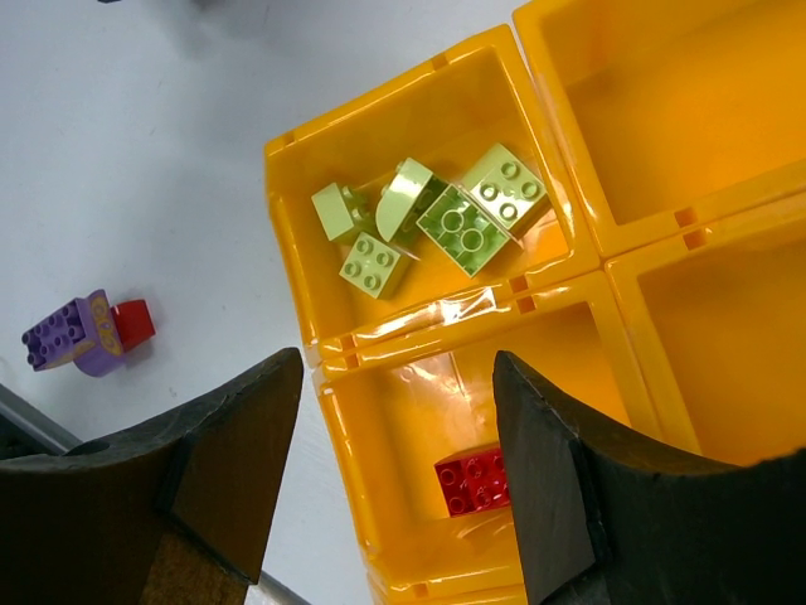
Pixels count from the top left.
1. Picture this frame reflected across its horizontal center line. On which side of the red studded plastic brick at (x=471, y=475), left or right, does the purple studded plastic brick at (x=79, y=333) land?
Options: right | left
left
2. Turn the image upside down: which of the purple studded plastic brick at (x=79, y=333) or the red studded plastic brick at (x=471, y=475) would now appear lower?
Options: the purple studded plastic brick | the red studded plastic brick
the purple studded plastic brick
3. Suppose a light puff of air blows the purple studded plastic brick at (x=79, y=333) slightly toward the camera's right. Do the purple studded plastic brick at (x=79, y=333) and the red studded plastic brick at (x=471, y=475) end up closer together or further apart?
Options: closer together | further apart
closer together
